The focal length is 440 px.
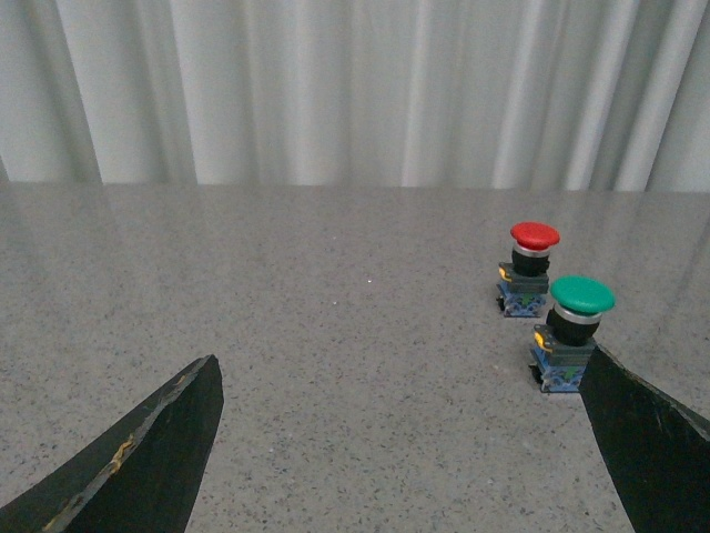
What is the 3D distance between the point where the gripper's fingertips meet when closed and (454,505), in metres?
0.17

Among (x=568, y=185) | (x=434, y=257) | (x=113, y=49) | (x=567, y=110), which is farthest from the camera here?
(x=568, y=185)

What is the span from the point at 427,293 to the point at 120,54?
21.28 inches

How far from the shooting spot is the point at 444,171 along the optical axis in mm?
685

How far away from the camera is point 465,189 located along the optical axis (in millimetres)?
665

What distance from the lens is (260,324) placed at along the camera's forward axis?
1.200 ft

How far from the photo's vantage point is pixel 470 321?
14.72 inches

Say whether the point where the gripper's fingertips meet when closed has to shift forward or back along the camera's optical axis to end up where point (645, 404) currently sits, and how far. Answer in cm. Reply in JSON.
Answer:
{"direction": "back", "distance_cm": 2.1}

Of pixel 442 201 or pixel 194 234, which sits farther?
pixel 442 201

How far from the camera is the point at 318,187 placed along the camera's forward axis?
0.67m

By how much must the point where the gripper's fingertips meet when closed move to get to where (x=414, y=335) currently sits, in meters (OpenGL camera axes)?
(0.039, -0.029, -0.254)

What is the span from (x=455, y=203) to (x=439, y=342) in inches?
12.34

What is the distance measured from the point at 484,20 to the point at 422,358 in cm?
48.9

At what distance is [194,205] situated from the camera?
594 mm

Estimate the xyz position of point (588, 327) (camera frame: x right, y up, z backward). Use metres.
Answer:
(0.145, -0.033, -0.273)

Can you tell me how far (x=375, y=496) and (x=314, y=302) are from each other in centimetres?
19.2

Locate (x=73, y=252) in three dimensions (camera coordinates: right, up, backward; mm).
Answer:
(-304, 22, -475)

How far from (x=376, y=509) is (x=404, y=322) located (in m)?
0.17

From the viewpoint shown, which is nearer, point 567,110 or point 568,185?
point 567,110

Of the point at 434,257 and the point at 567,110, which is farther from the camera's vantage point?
the point at 567,110

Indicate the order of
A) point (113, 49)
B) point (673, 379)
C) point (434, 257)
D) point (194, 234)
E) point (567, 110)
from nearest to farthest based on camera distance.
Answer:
point (673, 379)
point (434, 257)
point (194, 234)
point (113, 49)
point (567, 110)

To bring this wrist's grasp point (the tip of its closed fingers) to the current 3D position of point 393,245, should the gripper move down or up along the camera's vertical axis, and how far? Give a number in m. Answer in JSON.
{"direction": "up", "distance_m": 0.052}

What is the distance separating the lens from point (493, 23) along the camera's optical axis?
585mm

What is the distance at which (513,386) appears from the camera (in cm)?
30.7

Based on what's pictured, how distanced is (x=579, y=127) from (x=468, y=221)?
10.08 inches

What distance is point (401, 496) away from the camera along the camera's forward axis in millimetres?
235

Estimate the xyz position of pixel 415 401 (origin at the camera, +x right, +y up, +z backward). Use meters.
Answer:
(0.040, -0.085, -0.294)
